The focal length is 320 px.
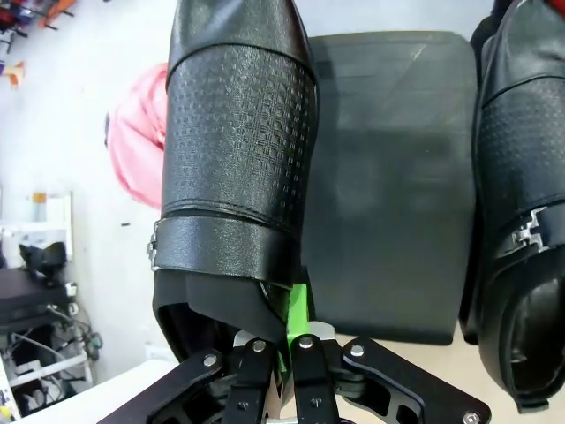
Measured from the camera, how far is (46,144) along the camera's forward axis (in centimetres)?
213.5

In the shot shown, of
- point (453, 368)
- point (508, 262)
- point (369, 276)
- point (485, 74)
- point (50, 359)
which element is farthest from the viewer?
point (50, 359)

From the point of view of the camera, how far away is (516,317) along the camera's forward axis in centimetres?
14.0

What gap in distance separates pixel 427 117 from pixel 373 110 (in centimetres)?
4.0

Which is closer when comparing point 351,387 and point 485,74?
point 351,387

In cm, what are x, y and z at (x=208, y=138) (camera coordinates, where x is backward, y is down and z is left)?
(-11.7, -3.0, 2.9)

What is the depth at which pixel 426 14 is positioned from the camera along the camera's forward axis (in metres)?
1.031

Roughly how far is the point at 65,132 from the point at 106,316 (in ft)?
4.657

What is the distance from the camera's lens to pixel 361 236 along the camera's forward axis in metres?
0.252

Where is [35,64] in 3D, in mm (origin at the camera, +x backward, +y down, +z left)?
(-2360, -1625, 2651)

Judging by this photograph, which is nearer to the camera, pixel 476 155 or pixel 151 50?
pixel 476 155

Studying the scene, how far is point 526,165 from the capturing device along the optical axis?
14.3cm

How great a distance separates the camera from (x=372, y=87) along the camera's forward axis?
21.4 centimetres

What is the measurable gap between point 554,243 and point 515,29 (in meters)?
0.135

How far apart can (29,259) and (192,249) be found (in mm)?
2841

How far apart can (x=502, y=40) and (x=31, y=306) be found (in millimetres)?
2491

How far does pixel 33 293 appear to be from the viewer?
165.3 cm

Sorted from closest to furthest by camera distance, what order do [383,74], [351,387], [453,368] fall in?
[351,387] < [383,74] < [453,368]

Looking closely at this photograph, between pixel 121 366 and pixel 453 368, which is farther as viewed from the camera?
pixel 121 366

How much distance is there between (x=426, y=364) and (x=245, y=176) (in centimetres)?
30.9

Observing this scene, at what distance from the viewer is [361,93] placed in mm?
219

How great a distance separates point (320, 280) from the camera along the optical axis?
0.906 ft

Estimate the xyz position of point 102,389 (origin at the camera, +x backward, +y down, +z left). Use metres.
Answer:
(-1.227, 0.844, 0.894)
